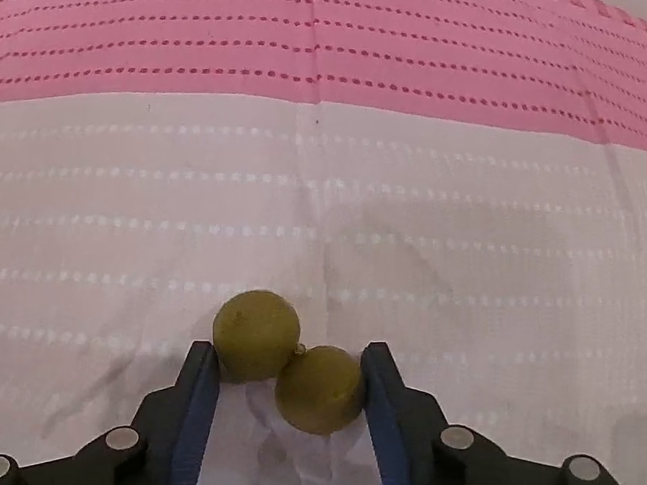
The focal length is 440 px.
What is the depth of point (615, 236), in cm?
15.4
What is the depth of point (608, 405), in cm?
12.4
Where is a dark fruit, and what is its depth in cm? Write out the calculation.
Location: (319, 393)
Edge pixels: (275, 390), (363, 390)
Size in pixels = 363 − 275 = 88 px
Physical size ≈ 2.3 cm
Depth = focal length × physical size / size in pixels = 440 × 2.3 / 88 = 11.5 cm
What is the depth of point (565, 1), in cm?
23.1
